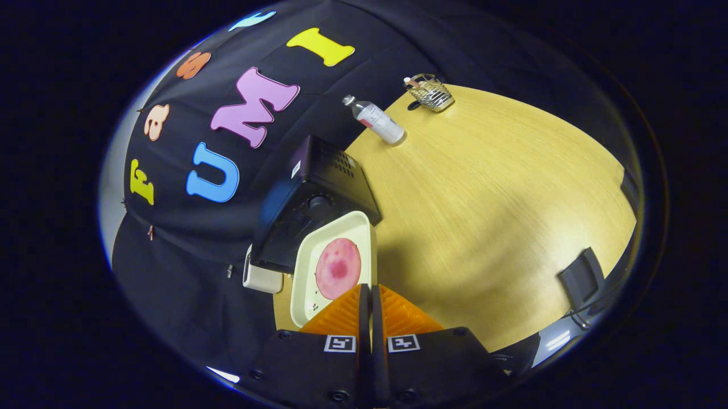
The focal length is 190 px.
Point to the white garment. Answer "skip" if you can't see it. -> skip
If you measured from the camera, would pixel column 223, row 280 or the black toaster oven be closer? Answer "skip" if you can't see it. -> The black toaster oven
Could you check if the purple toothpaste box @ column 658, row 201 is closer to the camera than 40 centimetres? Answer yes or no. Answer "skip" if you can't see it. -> skip
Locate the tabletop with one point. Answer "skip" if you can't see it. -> column 483, row 216
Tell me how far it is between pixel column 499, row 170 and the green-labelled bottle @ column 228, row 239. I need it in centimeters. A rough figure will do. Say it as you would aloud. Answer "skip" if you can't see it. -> skip
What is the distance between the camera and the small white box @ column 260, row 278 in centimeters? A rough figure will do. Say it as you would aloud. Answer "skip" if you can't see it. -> Fifty-nine centimetres
